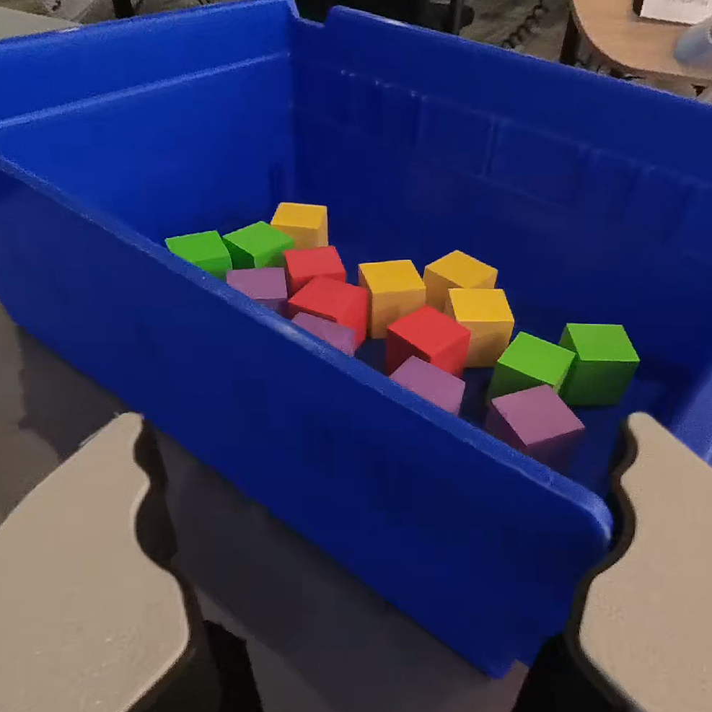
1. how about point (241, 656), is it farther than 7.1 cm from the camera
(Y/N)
Y
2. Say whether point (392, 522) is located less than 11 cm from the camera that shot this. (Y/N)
N
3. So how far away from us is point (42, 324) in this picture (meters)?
Somewhere near 0.249 m.
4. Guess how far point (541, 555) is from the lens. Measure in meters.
Approximately 0.105 m.
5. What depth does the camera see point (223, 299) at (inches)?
That's 5.3 in.
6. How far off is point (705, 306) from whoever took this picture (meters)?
About 0.253 m.
